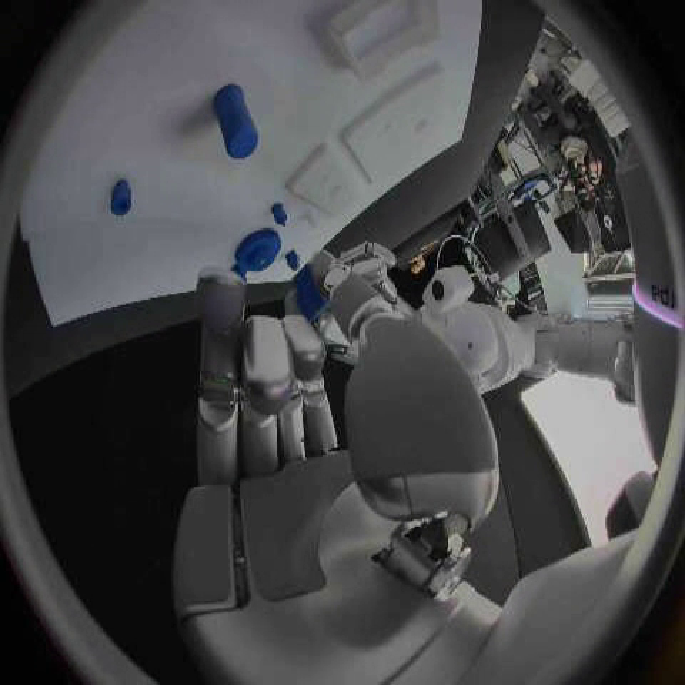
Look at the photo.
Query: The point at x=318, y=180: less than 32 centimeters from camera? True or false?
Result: true
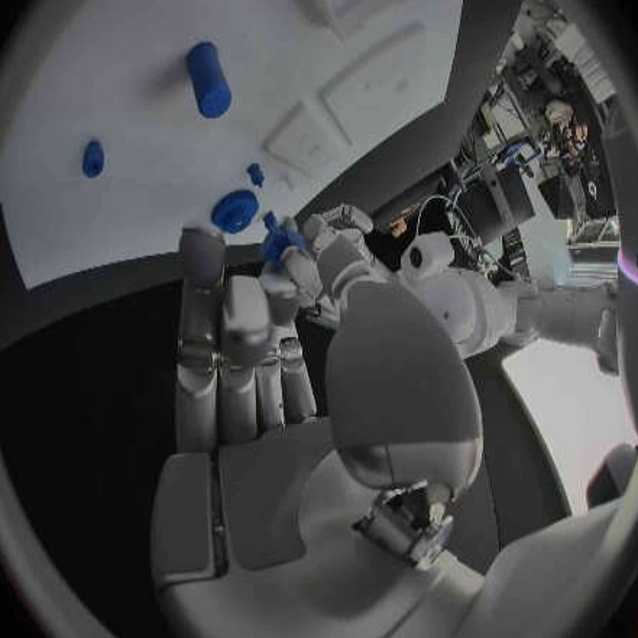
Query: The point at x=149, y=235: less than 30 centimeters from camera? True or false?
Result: true
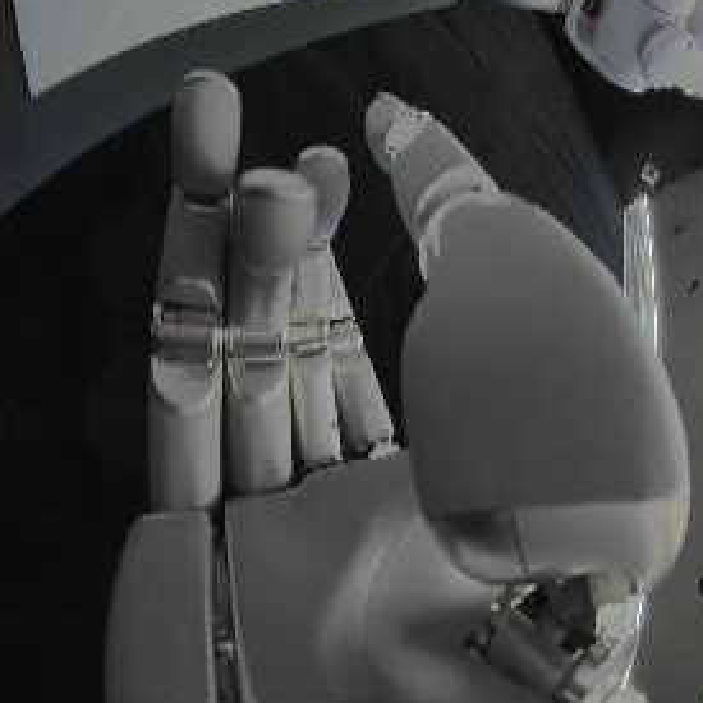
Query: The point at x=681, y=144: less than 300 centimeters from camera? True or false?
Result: true
